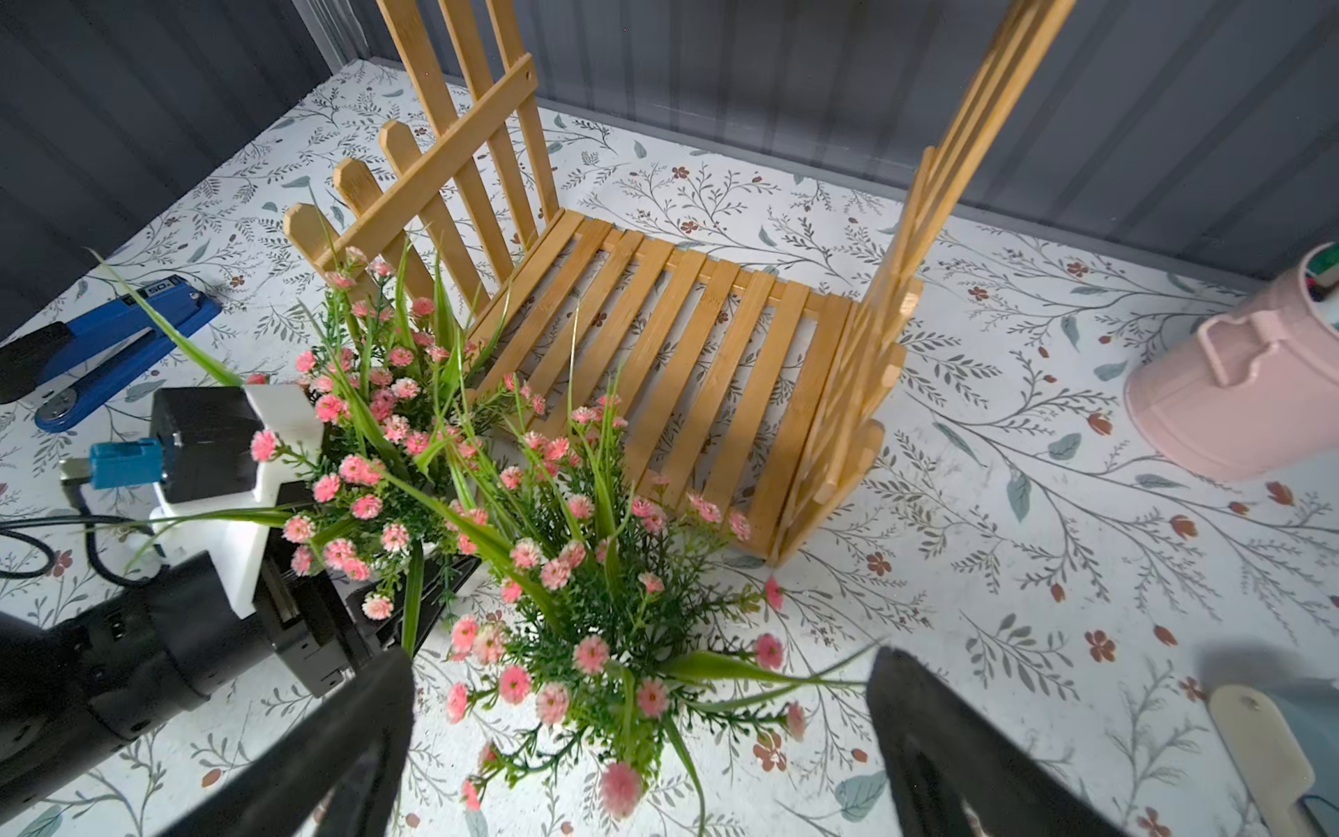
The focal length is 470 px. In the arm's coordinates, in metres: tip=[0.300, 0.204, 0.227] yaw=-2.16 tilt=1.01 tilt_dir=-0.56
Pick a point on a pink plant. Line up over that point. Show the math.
Pink plant: pixel (593, 649)
Spot straight below the gripper: (663, 694)
Gap right in the picture ≈ -0.021 m
Gap up in the picture ≈ 0.011 m
Picture right, in the arm's axes = (cos(yaw), sin(yaw)) = (cos(-2.16), sin(-2.16)) = (-0.556, -0.831)
Picture up, in the arm's axes = (-sin(yaw), cos(yaw)) = (0.831, -0.556)
Move = gap right * picture right + gap up * picture up = -0.021 * (-0.556, -0.831) + 0.011 * (0.831, -0.556) = (0.021, 0.011) m
Target = tip + move = (0.300, 0.204) + (0.021, 0.011) = (0.321, 0.215) m
Distance to move = sqrt(0.021^2 + 0.011^2) = 0.024 m
Lined up to begin with (within 0.02 m)? 0.024 >= 0.02, so no
